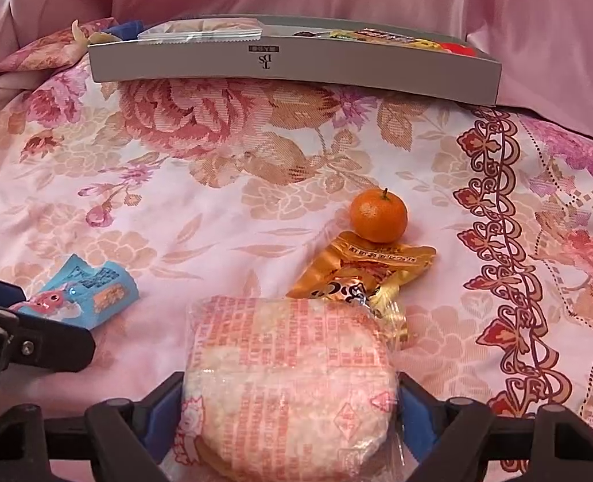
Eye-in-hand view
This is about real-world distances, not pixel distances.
Q1. how far is it point (x=512, y=354) to point (x=65, y=141)
Roughly is fine.
A1. 39 cm

Q2. point (x=566, y=417) or point (x=493, y=224) nearer to camera
A2. point (x=566, y=417)

Q3. In terms of depth, which comes first from the camera: point (x=26, y=31) or the mandarin seen at (x=378, y=216)? It may not be in the frame, in which case answer "null".
A3. the mandarin seen at (x=378, y=216)

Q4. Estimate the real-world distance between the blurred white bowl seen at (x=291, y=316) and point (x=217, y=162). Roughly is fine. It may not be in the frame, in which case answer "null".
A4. null

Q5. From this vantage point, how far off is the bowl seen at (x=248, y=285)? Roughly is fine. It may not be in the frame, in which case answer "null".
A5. null

Q6. Find a grey box and give the pixel. It may not be in the frame, in which case answer "null".
A6. (x=294, y=61)

